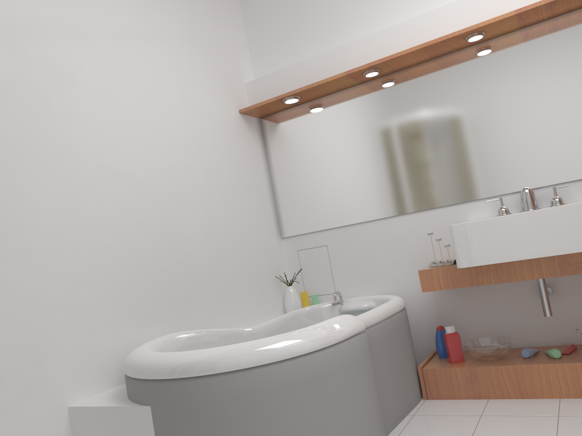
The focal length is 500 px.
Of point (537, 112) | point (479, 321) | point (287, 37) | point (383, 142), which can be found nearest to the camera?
point (537, 112)

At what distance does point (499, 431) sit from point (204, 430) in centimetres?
134

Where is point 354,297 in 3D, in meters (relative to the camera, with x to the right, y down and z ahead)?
(0.41, 0.52, 3.27)

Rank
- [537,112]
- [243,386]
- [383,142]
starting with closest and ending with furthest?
1. [243,386]
2. [537,112]
3. [383,142]

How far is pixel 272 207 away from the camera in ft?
11.8

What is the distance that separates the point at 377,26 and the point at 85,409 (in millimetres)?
2703

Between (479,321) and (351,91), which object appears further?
(351,91)

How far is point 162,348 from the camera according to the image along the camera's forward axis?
2.21 meters

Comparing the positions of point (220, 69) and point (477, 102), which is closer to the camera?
point (477, 102)

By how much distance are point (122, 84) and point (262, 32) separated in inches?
56.7

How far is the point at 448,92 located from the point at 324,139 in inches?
33.6

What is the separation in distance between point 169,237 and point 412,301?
1.55 meters

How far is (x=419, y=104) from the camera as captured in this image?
10.2ft

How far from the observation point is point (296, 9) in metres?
3.51

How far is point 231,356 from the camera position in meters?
1.67

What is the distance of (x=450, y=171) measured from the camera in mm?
3016

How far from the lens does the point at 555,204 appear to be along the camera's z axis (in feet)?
8.75

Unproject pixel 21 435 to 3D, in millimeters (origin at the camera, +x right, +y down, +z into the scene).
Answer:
(-965, 779, 1806)

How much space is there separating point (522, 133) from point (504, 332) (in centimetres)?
114

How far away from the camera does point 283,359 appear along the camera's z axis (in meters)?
1.69

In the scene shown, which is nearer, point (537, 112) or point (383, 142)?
point (537, 112)

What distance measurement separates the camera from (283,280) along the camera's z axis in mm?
3523

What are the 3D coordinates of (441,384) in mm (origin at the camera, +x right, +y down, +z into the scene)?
(817, 904, 2730)
